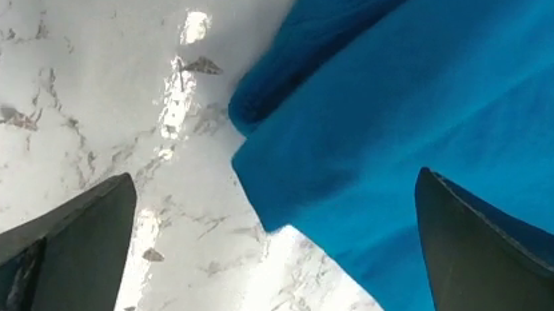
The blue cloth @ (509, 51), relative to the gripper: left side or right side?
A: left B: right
B
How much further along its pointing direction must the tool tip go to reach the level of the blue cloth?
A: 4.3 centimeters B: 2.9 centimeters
A
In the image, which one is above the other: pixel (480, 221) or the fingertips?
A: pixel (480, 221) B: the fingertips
B
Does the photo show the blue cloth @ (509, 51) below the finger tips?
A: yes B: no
B
